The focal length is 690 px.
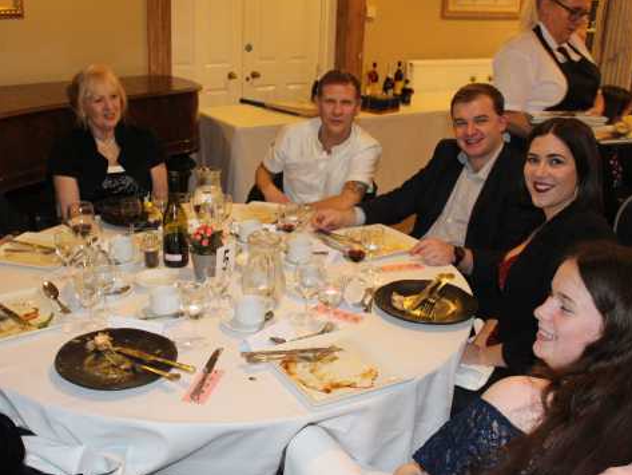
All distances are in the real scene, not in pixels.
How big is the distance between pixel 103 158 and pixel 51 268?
3.56 ft

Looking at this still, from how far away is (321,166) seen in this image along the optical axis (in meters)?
3.47

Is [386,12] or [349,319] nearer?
[349,319]

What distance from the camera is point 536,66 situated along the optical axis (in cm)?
368

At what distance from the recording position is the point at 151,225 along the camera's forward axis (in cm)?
257

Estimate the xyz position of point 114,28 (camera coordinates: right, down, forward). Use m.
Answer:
(-1.63, -1.69, 5.50)

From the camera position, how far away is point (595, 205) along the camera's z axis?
7.32 ft

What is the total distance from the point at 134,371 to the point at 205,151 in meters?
3.53

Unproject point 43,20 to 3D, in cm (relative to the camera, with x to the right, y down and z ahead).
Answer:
(-205, -163, 509)

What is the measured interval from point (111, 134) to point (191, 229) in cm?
119

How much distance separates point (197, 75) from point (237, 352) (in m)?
5.01

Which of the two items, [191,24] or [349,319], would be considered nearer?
[349,319]

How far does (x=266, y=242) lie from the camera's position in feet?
7.18

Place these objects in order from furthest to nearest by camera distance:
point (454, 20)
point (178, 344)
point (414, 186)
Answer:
point (454, 20) → point (414, 186) → point (178, 344)

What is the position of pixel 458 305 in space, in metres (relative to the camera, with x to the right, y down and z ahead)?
(0.42, 0.20, 2.06)

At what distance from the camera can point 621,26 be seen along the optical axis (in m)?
8.86

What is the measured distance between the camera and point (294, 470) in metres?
1.56

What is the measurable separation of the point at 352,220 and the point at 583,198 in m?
0.95

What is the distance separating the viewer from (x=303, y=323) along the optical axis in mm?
1922

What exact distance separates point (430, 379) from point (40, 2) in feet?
14.9

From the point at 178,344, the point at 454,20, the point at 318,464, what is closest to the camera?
the point at 318,464

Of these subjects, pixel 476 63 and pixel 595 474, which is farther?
pixel 476 63

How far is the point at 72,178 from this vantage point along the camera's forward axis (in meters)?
3.11
